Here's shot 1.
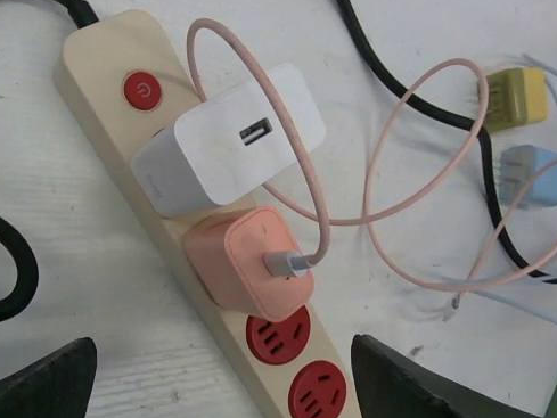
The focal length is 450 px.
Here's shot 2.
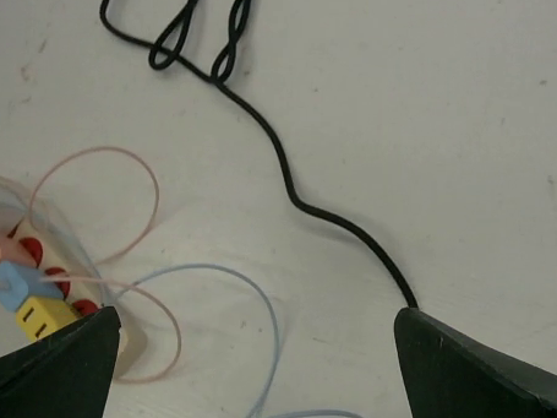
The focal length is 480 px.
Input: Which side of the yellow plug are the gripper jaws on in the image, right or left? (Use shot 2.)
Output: right
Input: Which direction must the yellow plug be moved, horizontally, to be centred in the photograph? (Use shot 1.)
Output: left
